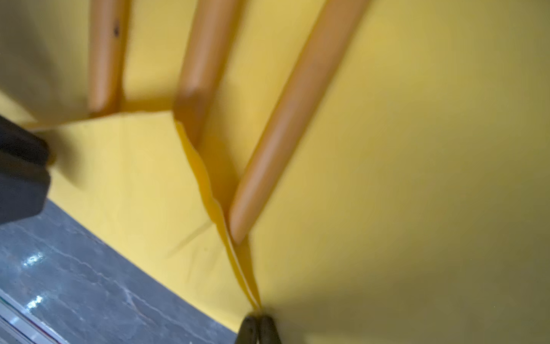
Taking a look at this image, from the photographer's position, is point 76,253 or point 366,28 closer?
point 366,28

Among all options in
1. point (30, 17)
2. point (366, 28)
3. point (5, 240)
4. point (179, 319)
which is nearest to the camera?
point (366, 28)

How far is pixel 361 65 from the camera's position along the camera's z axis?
5.4 centimetres

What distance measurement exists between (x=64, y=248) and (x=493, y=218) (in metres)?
0.163

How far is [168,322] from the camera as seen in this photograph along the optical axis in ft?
0.368

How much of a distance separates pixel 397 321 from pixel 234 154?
6.5 cm

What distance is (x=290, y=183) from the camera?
0.221ft

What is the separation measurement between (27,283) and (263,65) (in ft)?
0.621

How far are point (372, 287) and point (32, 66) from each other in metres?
0.123

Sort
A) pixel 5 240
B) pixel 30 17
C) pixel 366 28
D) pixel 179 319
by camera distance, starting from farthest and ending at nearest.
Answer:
pixel 5 240, pixel 179 319, pixel 30 17, pixel 366 28

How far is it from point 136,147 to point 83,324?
0.438 feet

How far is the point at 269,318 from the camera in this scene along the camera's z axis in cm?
8.6

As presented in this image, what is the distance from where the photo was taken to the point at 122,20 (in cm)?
6.2

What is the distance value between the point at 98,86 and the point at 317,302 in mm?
87

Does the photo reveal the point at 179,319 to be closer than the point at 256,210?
No

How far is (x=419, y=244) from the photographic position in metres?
0.066

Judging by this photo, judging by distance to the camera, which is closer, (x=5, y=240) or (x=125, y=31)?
(x=125, y=31)

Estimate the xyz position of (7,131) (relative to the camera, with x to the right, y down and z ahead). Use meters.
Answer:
(-0.075, -0.011, 0.067)

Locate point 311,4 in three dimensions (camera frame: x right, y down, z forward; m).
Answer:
(0.007, -0.031, 0.053)

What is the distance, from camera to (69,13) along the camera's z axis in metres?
0.068

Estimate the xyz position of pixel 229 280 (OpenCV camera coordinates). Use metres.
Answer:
(-0.016, 0.034, 0.084)

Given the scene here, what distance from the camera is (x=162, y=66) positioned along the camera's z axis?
0.213 ft

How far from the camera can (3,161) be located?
0.201 ft
